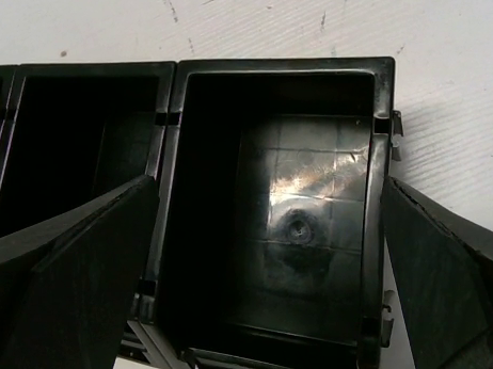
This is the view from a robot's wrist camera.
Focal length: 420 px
[INFO] the long black plastic tray at [274, 67] forward offset from the jaw tips along the tool axis (inches): 3.4
